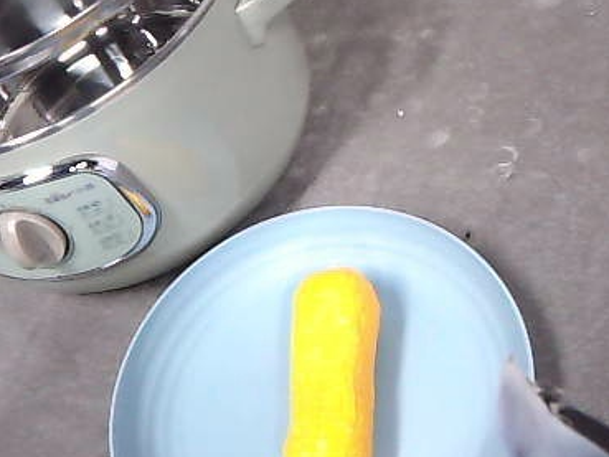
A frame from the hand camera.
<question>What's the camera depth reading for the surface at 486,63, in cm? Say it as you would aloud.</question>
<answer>forty-six centimetres</answer>
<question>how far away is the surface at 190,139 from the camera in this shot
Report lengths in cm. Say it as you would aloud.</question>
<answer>thirty-seven centimetres</answer>
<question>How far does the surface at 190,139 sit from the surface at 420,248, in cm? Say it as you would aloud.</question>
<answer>thirteen centimetres</answer>
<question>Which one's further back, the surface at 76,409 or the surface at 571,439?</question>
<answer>the surface at 76,409</answer>
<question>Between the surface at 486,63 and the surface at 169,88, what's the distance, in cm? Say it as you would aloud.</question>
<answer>twenty-one centimetres</answer>
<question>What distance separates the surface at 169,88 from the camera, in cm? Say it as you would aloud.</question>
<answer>thirty-five centimetres</answer>
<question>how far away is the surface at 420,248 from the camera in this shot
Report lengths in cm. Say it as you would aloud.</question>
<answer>thirty-eight centimetres</answer>
